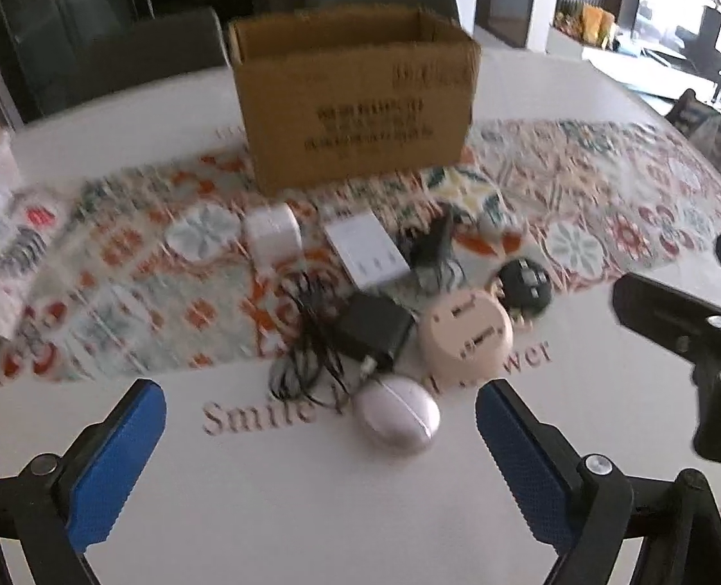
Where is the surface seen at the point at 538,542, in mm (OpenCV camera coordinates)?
(129, 175, 216)

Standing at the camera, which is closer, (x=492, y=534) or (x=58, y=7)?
(x=492, y=534)

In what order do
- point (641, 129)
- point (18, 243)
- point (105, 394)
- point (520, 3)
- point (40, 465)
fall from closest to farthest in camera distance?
point (40, 465) → point (105, 394) → point (18, 243) → point (641, 129) → point (520, 3)

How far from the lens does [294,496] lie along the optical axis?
23.6 centimetres

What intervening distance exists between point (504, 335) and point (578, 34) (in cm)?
282.6

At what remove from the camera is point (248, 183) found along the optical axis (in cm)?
41.6

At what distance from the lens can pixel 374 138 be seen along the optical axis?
1.210 feet

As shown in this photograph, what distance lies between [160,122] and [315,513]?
1.865ft

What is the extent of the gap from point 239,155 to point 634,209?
510 mm

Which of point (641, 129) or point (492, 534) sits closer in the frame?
point (492, 534)

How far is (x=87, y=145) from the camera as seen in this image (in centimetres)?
48.6

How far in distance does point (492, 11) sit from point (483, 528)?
4.213m

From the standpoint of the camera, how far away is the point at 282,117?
0.322 m

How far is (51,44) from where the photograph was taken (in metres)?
1.030

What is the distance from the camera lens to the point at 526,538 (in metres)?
0.219

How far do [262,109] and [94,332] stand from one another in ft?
0.833

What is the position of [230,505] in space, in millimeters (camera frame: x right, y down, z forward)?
(-84, 146, 229)

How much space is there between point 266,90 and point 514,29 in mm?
3800

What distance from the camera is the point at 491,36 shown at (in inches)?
114.14

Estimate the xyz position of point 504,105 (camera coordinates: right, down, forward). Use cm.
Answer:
(23.4, -28.9, 54.4)

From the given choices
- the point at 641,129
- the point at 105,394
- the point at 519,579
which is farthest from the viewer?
the point at 641,129

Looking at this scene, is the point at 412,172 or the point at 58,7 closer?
the point at 412,172

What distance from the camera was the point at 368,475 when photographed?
0.811ft
